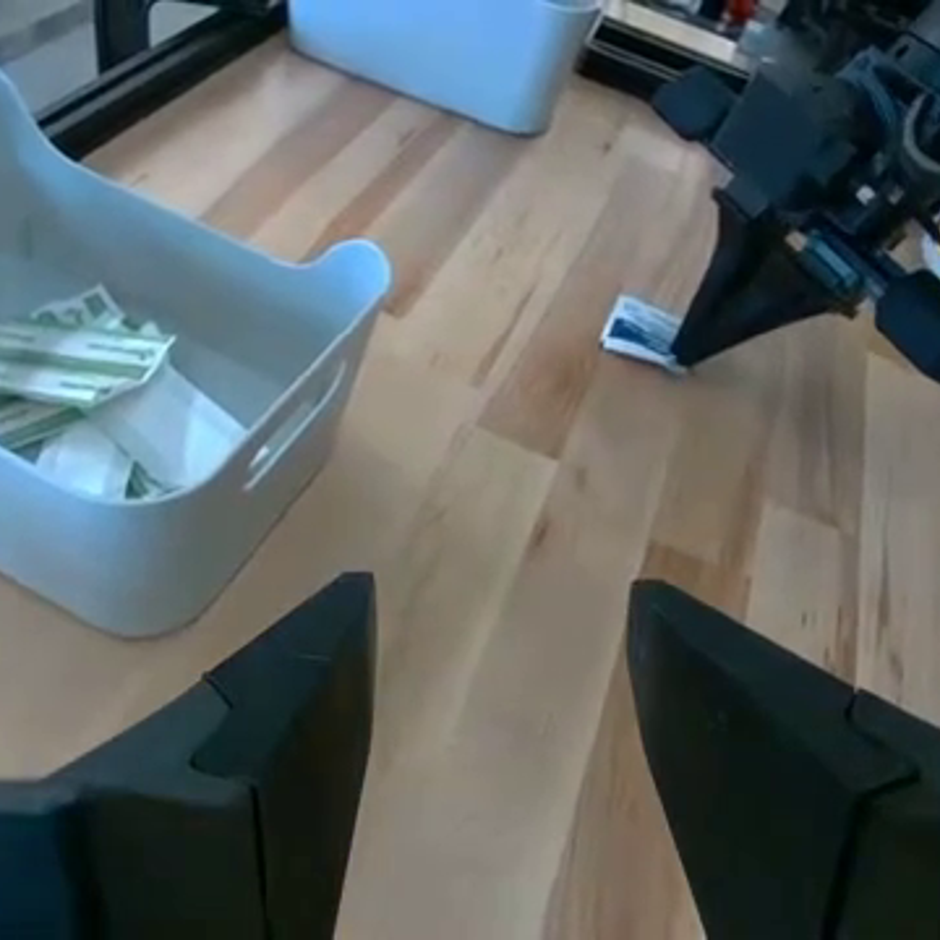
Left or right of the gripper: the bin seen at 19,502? left
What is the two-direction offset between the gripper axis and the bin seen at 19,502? 11.9 centimetres to the left, then 2.5 centimetres down
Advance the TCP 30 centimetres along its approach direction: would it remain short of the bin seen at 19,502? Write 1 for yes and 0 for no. 0
